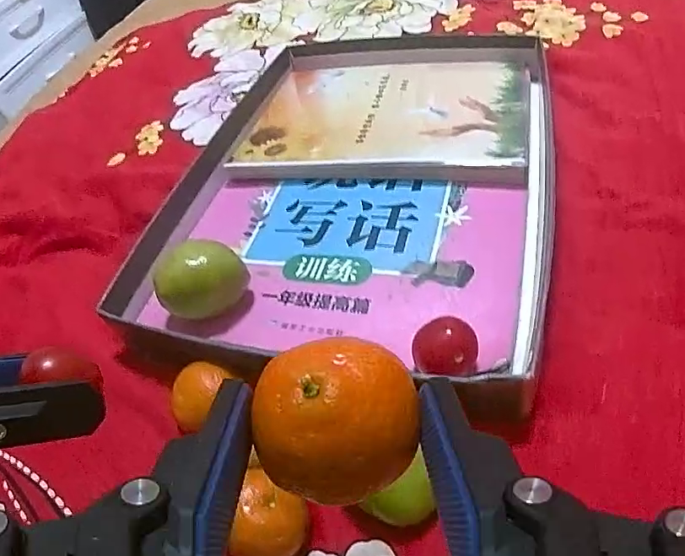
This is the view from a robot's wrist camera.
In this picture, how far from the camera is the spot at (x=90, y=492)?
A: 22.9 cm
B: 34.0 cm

A: 22.9 cm

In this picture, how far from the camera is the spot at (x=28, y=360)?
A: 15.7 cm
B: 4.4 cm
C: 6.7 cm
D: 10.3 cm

A: 15.7 cm

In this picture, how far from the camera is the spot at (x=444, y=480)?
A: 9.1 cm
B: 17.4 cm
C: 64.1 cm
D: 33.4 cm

A: 9.1 cm

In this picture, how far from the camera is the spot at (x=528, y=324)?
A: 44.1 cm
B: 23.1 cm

B: 23.1 cm

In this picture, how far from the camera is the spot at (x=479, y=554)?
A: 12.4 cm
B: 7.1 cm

B: 7.1 cm

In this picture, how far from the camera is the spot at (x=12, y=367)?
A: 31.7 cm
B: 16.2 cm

B: 16.2 cm

